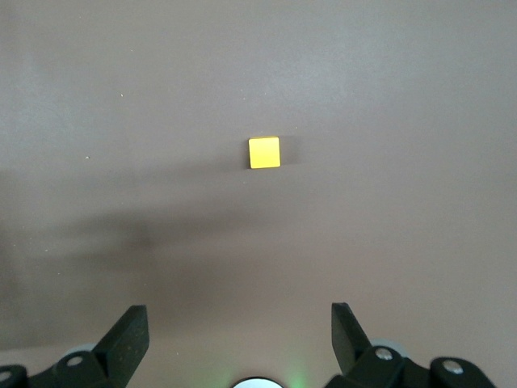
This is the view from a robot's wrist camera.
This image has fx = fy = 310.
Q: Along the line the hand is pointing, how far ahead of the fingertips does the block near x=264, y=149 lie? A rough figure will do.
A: 16 inches.
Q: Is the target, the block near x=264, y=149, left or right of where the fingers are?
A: Right.
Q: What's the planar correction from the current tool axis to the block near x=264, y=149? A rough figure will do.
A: Right 1 inch, then up 4 inches.
